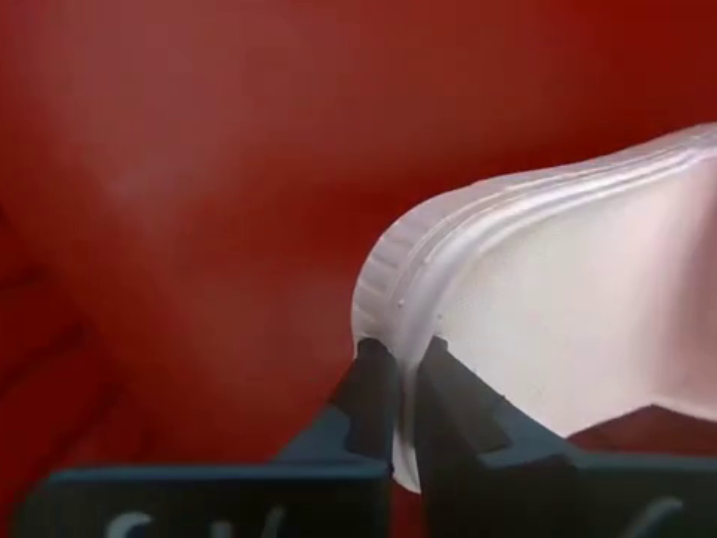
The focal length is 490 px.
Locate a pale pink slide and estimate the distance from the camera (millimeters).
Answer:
(599, 299), 164 millimeters

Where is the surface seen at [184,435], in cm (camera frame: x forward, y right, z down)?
(24.7, -8.9, 8.6)

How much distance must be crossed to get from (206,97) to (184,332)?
11.3 cm

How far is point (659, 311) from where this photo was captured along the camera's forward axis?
0.18 m

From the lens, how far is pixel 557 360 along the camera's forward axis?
0.541ft

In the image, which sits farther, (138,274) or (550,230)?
(138,274)

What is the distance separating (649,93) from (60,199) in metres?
0.31

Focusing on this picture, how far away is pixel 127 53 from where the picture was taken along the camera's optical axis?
0.706 feet

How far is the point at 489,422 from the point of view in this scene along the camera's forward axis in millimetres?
68

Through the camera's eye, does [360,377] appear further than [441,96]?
No

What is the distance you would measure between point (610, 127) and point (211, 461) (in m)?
0.28

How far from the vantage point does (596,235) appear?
15.2 centimetres

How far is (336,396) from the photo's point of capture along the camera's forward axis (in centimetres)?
7.6

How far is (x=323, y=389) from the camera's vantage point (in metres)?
0.26

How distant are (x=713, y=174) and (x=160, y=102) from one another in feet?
0.73

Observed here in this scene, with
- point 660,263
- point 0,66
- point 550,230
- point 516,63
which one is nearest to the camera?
point 550,230

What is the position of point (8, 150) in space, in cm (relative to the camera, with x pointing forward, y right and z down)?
(20.9, -15.3, -5.2)

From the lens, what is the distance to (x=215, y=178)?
9.16 inches
